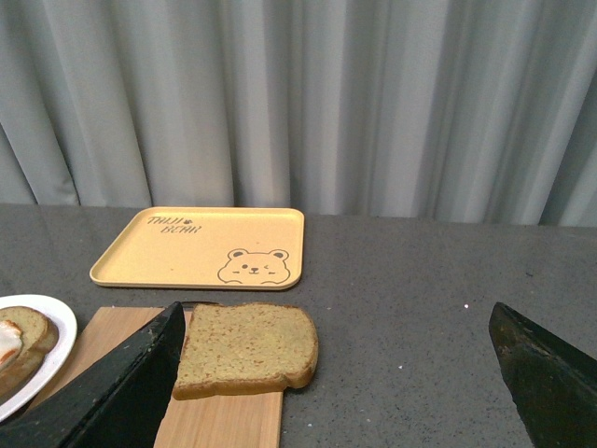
how far left-right is the orange-yolked fried egg relative to the hand
In cm, please. No need to be exact.
30 cm to the left
Tell me how much farther the gripper must advance to line up with the orange-yolked fried egg. In cm, please. No need to be exact.
18 cm
In the wrist cam, what up/down offset separates the end effector's pointing axis from the orange-yolked fried egg? In cm, please. No need to be exact.
21 cm down
